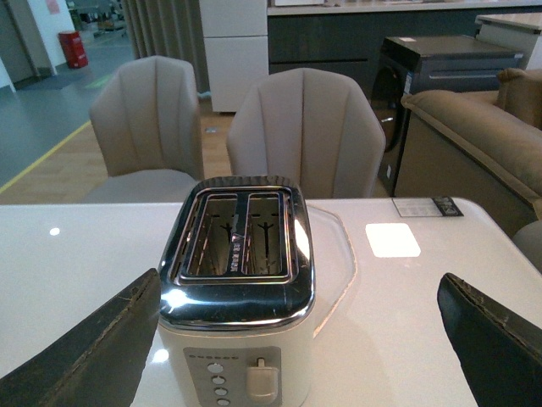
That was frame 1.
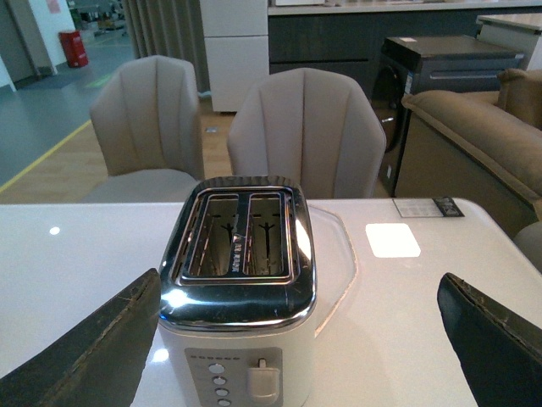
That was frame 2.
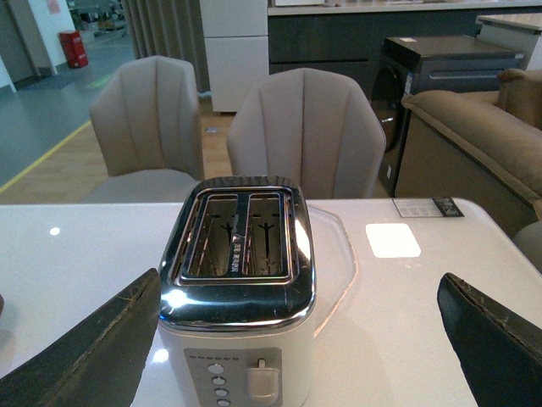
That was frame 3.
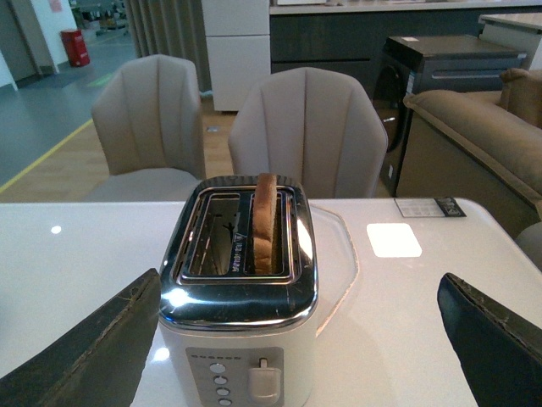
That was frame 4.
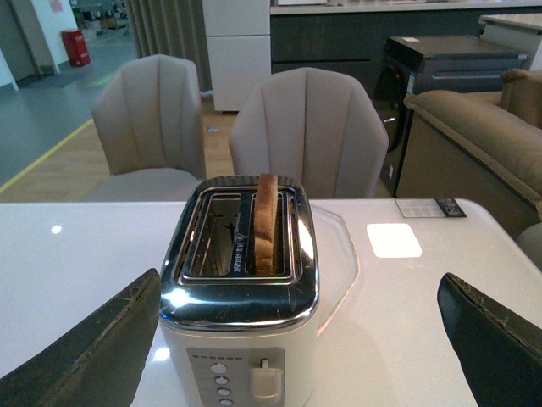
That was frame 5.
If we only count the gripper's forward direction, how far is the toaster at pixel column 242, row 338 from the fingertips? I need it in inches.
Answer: approximately 4 inches
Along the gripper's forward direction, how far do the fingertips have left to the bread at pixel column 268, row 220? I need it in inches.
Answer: approximately 8 inches
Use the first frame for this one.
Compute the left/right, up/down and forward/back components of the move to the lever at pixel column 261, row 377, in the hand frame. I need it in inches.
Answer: left 1 inch; down 8 inches; forward 4 inches
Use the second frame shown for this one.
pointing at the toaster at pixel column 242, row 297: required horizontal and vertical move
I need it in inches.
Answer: left 1 inch; down 6 inches
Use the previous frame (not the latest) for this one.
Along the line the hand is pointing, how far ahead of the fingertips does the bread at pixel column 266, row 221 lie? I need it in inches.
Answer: approximately 8 inches
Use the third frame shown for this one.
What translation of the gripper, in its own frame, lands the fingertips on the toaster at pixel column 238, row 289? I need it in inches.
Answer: left 1 inch; down 6 inches; forward 6 inches
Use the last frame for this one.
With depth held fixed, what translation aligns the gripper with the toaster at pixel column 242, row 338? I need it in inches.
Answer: left 1 inch; down 6 inches
